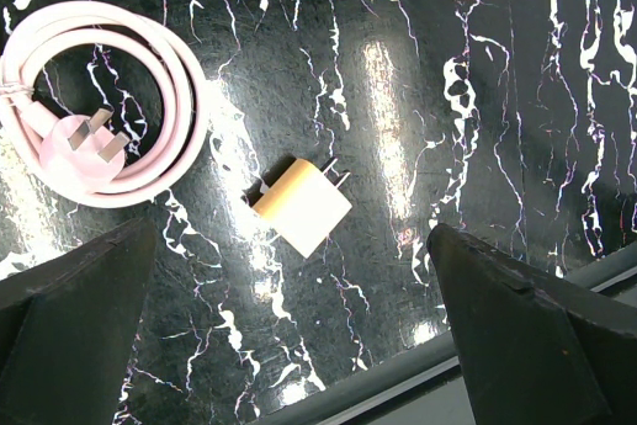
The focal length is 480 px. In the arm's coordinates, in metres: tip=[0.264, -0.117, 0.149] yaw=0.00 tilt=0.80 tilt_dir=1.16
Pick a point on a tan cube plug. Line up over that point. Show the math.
Tan cube plug: pixel (303, 206)
Spot straight below the gripper: (205, 173)
Error right in the image ≈ 0.050 m
Error up in the image ≈ -0.018 m
Image right, in the arm's axes = (cos(yaw), sin(yaw)) = (cos(0.00), sin(0.00)) = (1.000, 0.000)
Image up, in the arm's axes = (-sin(yaw), cos(yaw)) = (0.000, 1.000)
Move = error right · image right + error up · image up = 0.050 · (1.000, 0.000) + (-0.018) · (0.000, 1.000) = (0.050, -0.018) m
Goal = tip + move = (0.264, -0.117) + (0.050, -0.018) = (0.314, -0.135) m
Length of the move = √(0.050² + (-0.018)²) = 0.053 m
Lined up to begin with (within 0.02 m)? 0.053 ≥ 0.02, so no
